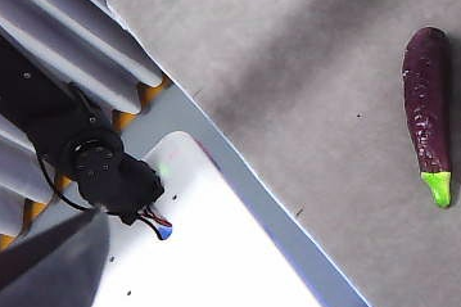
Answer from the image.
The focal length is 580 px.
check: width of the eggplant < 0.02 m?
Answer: No
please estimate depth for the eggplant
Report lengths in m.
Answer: 0.494 m
